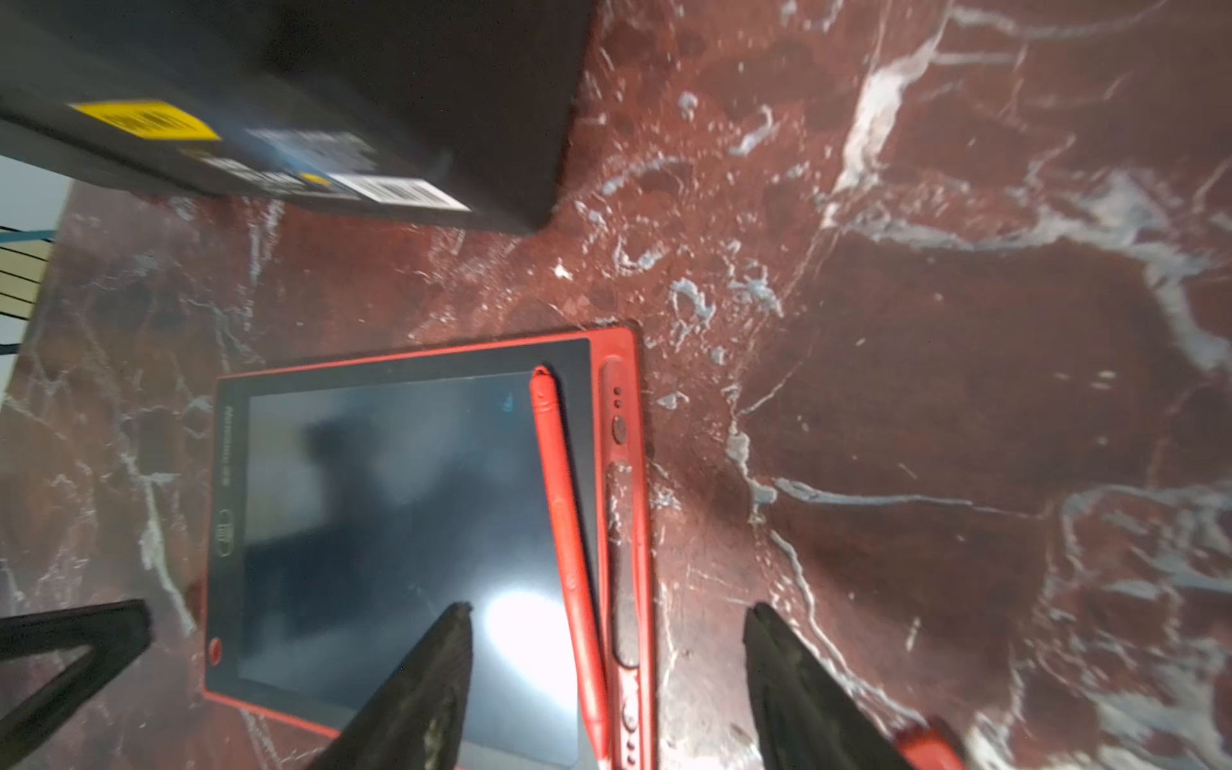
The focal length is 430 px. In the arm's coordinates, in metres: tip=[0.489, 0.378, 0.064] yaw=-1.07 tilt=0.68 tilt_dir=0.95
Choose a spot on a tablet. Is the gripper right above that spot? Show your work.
Tablet: pixel (378, 517)
Spot straight below the gripper: (652, 573)
Offset right in the image ≈ -0.114 m
Offset up in the image ≈ 0.009 m
Image right, in the arm's axes = (cos(yaw), sin(yaw)) = (cos(-1.07), sin(-1.07)) = (0.480, -0.877)
Image up, in the arm's axes = (-sin(yaw), cos(yaw)) = (0.877, 0.480)
Move = offset right · image right + offset up · image up = -0.114 · (0.480, -0.877) + 0.009 · (0.877, 0.480) = (-0.047, 0.104) m
New position = tip + move = (0.489, 0.378) + (-0.047, 0.104) = (0.442, 0.482) m
Distance to move = √((-0.047)² + 0.104²) = 0.114 m
Lined up (within 0.02 m)? 0.114 ≥ 0.02, so no
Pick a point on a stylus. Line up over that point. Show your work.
Stylus: pixel (545, 402)
Spot straight below the gripper: (652, 573)
Offset right in the image ≈ -0.036 m
Offset up in the image ≈ 0.049 m
Image right, in the arm's axes = (cos(yaw), sin(yaw)) = (cos(-1.07), sin(-1.07)) = (0.480, -0.877)
Image up, in the arm's axes = (-sin(yaw), cos(yaw)) = (0.877, 0.480)
Move = offset right · image right + offset up · image up = -0.036 · (0.480, -0.877) + 0.049 · (0.877, 0.480) = (0.026, 0.055) m
New position = tip + move = (0.489, 0.378) + (0.026, 0.055) = (0.515, 0.433) m
Distance to move = √(0.026² + 0.055²) = 0.061 m
Lined up already (within 0.02 m)? 0.061 ≥ 0.02, so no
